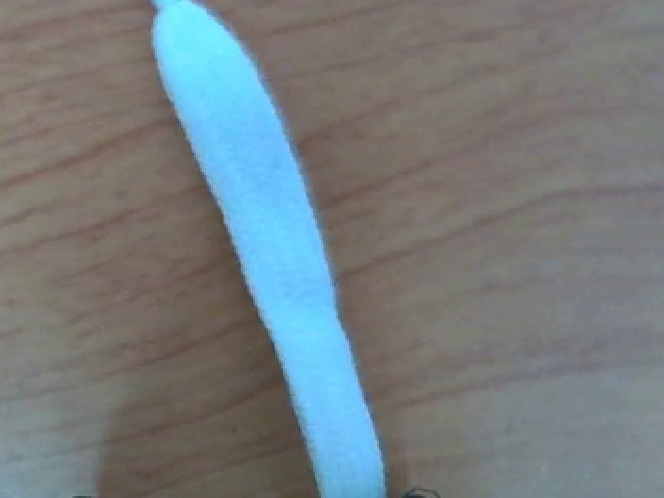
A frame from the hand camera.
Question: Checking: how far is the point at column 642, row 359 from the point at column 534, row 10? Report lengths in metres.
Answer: roughly 0.045 metres

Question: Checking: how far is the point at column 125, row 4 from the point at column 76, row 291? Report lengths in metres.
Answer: roughly 0.036 metres

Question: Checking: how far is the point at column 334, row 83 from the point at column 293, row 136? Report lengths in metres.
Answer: roughly 0.008 metres

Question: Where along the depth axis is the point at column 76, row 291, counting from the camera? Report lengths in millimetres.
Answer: roughly 92 millimetres

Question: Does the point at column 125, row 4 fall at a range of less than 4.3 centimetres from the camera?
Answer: no

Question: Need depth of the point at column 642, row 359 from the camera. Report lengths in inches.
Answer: roughly 3.9 inches

